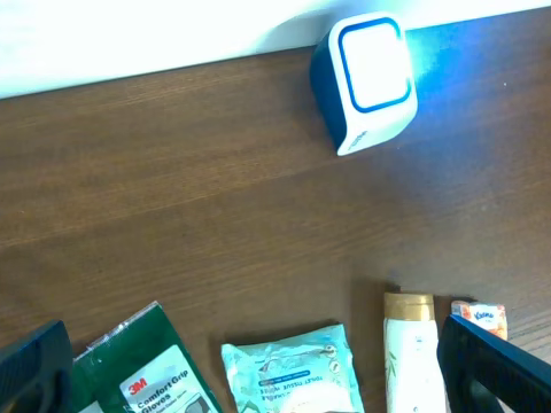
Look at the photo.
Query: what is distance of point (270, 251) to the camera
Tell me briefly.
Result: Roughly 0.392 metres.
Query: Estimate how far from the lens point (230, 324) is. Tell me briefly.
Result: About 0.368 metres from the camera.
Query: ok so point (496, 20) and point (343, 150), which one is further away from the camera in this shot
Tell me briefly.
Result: Point (496, 20), I'd say.
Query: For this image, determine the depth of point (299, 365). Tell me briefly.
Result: Depth: 0.347 metres.
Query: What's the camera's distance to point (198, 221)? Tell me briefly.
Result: Looks like 0.380 metres.
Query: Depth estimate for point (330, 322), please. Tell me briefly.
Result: 0.392 metres.
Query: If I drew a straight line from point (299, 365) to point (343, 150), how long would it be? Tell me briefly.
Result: Around 0.230 metres, point to point.
